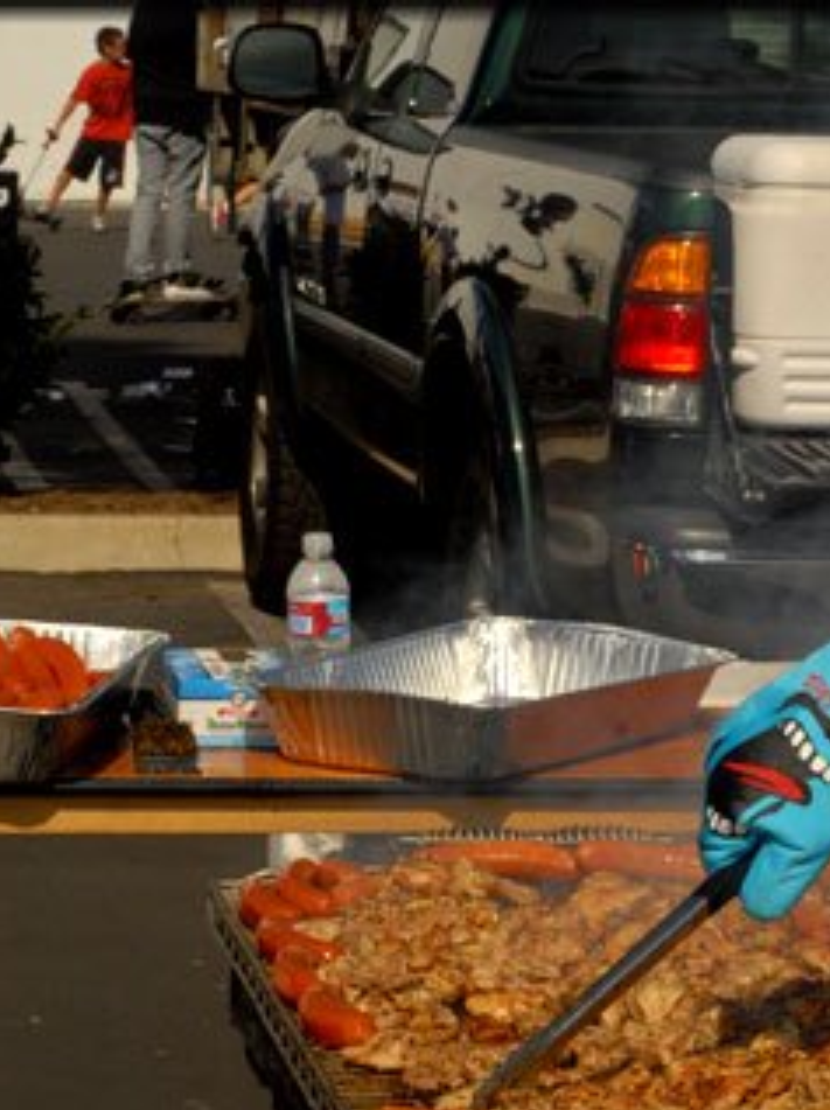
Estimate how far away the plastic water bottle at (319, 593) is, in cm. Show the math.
Edge pixels: (314, 531), (320, 654)
Physical span ≈ 23.0 cm
Apparent span = √((320 − 314)² + (654 − 531)²) = 123 px
Focal length ≈ 3230 px
Depth = focal length × physical span / apparent span = 3230 × 23.0 / 123 = 604.0 cm
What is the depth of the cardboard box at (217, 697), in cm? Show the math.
Edge pixels: (162, 660), (271, 660)
Physical span ≈ 17.8 cm
Apparent span = 271 − 162 = 109 px
Depth = focal length × physical span / apparent span = 3230 × 17.8 / 109 = 527.5 cm
